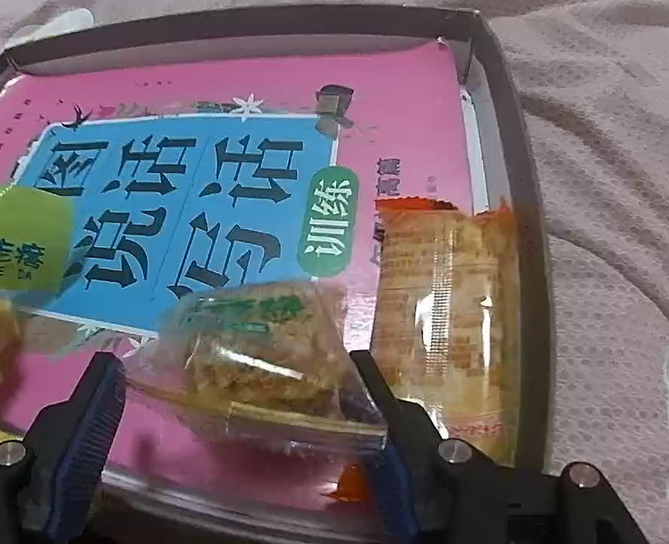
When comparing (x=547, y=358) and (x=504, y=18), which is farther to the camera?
(x=504, y=18)

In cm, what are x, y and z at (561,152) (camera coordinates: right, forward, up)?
(10.2, 18.2, 4.9)

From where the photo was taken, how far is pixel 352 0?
249mm

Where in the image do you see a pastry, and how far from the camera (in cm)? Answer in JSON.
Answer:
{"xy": [267, 354], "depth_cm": 10.1}

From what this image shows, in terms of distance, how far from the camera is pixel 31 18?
0.963 ft

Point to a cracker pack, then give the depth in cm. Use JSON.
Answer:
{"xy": [457, 310], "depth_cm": 12.6}

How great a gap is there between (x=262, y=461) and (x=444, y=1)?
25.1cm

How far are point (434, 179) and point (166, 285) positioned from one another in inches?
4.40

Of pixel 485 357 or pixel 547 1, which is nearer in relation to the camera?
pixel 485 357

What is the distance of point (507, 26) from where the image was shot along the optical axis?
0.230 metres

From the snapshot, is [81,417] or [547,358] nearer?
[81,417]

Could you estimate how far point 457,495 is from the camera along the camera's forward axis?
0.228 ft

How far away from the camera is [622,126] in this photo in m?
0.175

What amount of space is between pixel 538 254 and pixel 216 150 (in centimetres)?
14.2

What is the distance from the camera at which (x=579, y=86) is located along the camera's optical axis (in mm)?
190

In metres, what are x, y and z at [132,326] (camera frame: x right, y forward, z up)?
(-0.072, 0.156, -0.021)

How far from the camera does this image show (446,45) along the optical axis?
0.688ft

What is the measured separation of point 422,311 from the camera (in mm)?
128

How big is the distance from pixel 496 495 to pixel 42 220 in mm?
174
